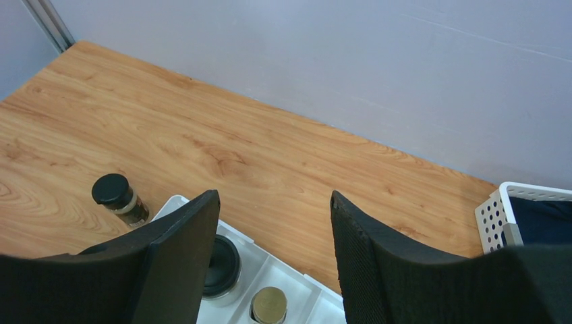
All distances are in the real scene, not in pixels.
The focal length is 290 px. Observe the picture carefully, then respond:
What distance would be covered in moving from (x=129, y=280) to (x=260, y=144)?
17.90 inches

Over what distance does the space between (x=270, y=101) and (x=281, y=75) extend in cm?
7.4

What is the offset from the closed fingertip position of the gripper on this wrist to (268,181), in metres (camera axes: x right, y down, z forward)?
(-0.018, 0.016, 0.332)

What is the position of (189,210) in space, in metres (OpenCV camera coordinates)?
(-0.037, 0.020, 0.115)

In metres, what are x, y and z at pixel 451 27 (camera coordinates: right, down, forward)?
(0.198, -0.156, 0.338)

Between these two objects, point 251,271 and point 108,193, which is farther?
point 251,271

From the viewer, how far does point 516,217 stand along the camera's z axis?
417 mm

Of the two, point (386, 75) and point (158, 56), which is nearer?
point (386, 75)

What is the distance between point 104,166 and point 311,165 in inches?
13.57

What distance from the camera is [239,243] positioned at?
16.58 inches

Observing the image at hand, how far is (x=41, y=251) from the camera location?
39.9cm

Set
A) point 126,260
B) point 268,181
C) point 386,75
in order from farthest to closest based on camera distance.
point 268,181, point 386,75, point 126,260

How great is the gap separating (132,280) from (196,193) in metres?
0.407

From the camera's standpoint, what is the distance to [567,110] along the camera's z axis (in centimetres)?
36.3

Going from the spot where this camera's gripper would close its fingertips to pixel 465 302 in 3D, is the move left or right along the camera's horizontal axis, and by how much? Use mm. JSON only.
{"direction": "right", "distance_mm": 31}

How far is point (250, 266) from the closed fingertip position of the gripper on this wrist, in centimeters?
29.0

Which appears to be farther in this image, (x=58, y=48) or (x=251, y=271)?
(x=58, y=48)

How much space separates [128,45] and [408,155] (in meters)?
0.591

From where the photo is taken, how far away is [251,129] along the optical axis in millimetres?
534

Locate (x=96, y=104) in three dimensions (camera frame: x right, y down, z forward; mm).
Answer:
(-350, -105, 539)

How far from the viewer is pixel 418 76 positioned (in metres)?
0.404

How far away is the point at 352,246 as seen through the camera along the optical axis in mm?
94

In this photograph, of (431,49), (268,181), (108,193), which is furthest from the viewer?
(268,181)

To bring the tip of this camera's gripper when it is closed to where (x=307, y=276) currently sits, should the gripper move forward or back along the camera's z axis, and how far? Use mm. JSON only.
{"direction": "forward", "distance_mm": 219}

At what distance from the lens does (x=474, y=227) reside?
0.462 m

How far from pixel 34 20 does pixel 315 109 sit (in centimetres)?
58.8

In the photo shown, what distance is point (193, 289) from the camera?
11.0 centimetres
